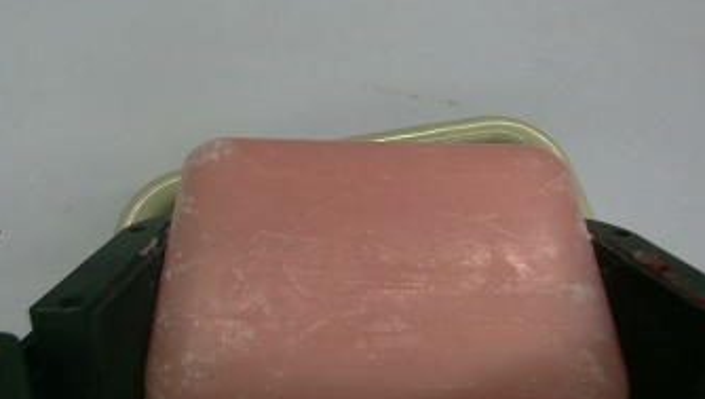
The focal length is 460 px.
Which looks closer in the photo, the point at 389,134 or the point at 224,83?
the point at 389,134

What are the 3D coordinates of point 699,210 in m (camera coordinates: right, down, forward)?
(0.120, 0.004, 0.165)

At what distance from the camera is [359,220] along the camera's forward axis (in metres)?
0.073

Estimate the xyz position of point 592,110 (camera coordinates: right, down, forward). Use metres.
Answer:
(0.089, -0.033, 0.177)

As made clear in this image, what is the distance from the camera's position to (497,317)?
6.9cm

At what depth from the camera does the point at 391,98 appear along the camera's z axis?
0.171 meters

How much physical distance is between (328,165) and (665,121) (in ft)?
0.525

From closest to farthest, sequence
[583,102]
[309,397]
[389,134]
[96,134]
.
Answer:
[309,397]
[389,134]
[96,134]
[583,102]

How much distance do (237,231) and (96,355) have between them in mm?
26

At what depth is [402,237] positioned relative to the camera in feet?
0.239

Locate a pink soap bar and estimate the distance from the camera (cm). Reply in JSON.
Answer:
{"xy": [385, 286], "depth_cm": 6.9}

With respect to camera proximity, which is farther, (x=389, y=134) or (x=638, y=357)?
(x=389, y=134)

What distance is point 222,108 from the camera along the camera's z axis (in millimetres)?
163

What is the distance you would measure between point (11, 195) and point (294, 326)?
13.1cm

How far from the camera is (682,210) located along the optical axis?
0.539ft

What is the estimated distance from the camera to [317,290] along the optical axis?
6.7 cm

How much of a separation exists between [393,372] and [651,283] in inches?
1.68

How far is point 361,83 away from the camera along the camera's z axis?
6.79 inches
